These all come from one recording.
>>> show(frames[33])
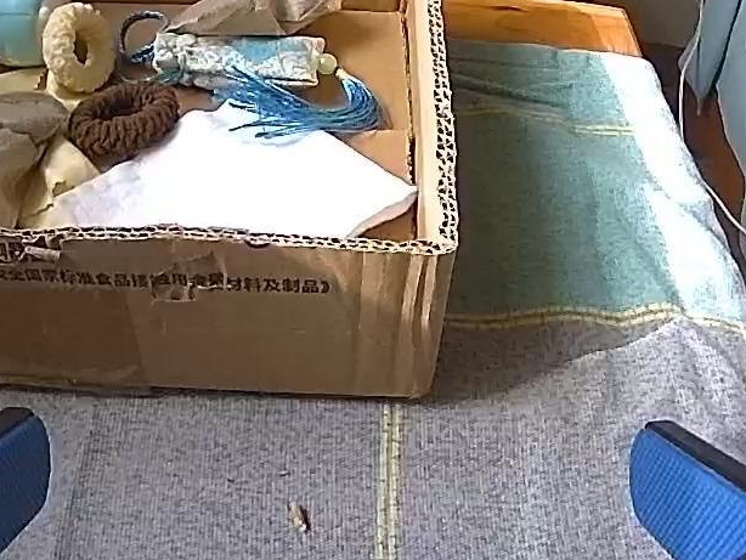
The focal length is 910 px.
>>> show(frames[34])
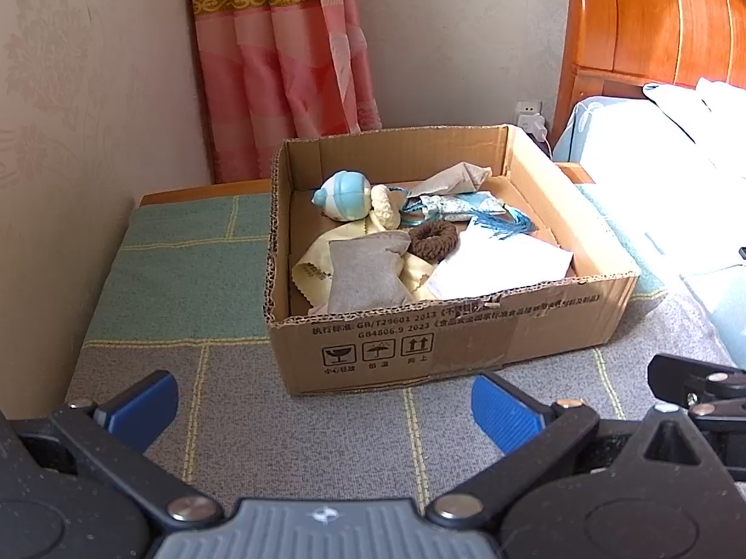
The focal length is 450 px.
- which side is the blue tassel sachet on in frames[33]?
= left
